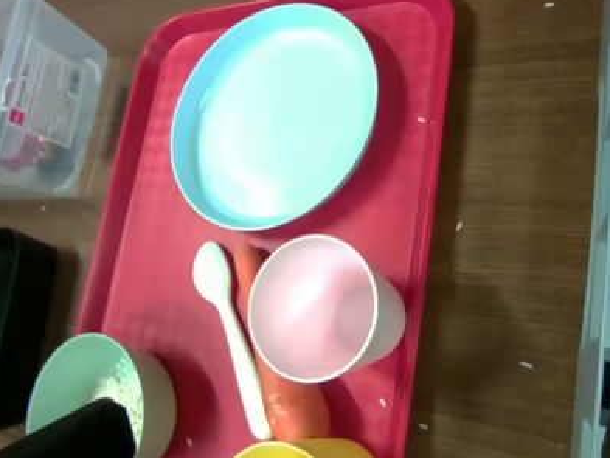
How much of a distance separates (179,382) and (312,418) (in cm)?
13.7

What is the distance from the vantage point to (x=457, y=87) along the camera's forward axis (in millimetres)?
344

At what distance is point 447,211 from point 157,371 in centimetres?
24.2

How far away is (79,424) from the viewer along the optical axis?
0.274 feet

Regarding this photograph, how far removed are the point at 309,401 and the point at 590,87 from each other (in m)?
0.264

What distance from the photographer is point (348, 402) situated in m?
0.326

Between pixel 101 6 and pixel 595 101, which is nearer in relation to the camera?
pixel 595 101

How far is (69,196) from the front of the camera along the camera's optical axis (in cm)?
52.0

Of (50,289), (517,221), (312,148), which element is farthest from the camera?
(50,289)

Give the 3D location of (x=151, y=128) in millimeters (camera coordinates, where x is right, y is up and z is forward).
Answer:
(-139, 92, 484)

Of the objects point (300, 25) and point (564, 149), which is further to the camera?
point (300, 25)

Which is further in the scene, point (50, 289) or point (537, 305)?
point (50, 289)

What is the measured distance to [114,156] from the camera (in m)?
0.504

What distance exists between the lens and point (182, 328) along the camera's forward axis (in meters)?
0.410

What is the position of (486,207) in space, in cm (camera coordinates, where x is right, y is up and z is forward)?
(11.7, 1.4, 31.4)

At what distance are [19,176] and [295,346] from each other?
0.323m

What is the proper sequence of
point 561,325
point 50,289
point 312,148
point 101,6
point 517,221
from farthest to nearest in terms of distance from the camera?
point 101,6, point 50,289, point 312,148, point 517,221, point 561,325

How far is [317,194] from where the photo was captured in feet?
1.222

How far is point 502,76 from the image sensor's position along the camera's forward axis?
1.082ft

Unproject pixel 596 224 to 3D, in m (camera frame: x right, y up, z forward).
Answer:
(0.145, 0.002, 0.234)

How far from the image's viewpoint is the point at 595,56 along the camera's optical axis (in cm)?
30.2

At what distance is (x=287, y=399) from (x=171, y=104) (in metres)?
0.296

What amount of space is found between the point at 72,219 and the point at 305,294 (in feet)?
1.001
